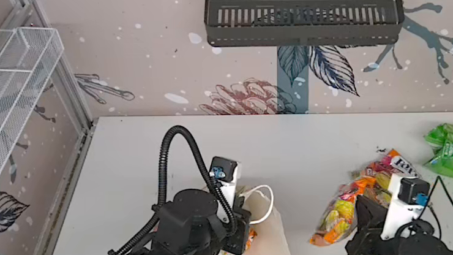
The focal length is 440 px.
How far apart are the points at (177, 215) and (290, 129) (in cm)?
75.2
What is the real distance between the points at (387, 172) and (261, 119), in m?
0.383
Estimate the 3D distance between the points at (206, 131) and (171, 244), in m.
0.731
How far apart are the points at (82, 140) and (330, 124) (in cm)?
69.8
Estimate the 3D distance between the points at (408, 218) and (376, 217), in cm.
5.2
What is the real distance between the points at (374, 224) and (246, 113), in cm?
69.4
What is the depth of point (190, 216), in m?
0.531
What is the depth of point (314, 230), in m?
0.745
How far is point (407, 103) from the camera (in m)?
1.253
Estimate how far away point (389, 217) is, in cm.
60.5
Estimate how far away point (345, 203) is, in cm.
68.9
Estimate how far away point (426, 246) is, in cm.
52.1
